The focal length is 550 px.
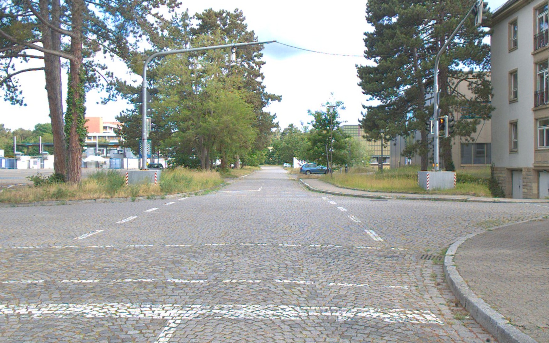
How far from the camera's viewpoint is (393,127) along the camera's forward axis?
126ft

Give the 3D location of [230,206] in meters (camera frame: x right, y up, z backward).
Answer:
(-1.49, -1.14, -18.60)

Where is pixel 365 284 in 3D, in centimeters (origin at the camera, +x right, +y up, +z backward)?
(118, -140, -711)

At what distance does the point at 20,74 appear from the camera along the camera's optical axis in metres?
27.3

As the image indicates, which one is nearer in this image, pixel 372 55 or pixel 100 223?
pixel 100 223

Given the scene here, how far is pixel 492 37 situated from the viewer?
1673 inches

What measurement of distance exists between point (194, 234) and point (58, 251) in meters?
2.84

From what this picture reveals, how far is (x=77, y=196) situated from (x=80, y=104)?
18.3 ft

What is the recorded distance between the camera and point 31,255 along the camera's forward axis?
9450 millimetres

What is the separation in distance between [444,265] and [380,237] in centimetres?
284

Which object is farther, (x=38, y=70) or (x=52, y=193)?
(x=38, y=70)

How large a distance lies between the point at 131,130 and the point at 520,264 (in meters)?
56.8

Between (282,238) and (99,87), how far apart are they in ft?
81.2

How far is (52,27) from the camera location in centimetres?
2363

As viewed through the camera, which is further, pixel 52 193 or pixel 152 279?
pixel 52 193

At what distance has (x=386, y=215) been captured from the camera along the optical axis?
15.4 metres

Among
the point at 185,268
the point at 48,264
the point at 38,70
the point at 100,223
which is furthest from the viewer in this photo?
the point at 38,70

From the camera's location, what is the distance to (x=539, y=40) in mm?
35323

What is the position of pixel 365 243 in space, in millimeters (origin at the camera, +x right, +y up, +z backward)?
(1758, -1324, -10618)

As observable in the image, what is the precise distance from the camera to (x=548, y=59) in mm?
33672

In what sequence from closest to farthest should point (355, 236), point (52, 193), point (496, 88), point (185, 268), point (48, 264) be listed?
point (185, 268) < point (48, 264) < point (355, 236) < point (52, 193) < point (496, 88)

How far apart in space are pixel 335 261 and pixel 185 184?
19.5 m

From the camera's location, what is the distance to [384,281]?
24.2 feet
